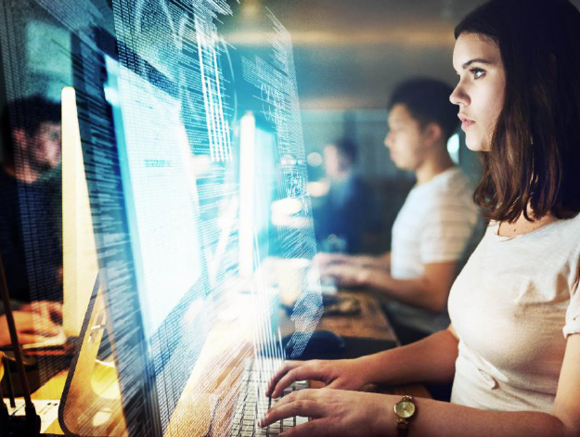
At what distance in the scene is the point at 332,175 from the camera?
85cm

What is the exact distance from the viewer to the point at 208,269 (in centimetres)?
61

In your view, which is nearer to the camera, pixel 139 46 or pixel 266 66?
pixel 139 46

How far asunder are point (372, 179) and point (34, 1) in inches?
25.2

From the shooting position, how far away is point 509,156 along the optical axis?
2.36 feet

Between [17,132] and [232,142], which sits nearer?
[17,132]

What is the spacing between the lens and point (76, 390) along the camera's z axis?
23.0 inches

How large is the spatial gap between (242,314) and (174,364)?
0.14 metres

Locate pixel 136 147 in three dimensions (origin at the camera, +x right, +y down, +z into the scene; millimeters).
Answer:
(-176, -82, 518)

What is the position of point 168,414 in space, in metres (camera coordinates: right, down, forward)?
(-0.15, 0.24, 0.57)

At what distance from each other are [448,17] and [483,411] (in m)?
0.64

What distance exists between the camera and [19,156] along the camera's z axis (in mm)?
577

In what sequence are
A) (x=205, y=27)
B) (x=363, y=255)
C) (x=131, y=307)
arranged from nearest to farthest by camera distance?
(x=131, y=307) → (x=205, y=27) → (x=363, y=255)

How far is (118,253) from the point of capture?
1.78 feet

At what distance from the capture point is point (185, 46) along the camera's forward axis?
0.62 m

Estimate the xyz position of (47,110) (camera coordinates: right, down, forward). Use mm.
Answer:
(-339, -151, 626)

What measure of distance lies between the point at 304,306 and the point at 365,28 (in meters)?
0.51

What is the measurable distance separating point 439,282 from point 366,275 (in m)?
0.15

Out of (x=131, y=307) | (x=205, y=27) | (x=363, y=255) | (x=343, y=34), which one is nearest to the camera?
(x=131, y=307)

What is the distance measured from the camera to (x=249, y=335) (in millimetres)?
685

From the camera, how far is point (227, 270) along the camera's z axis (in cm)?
65

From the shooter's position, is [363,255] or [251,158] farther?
[363,255]

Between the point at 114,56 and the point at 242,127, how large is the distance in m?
0.21
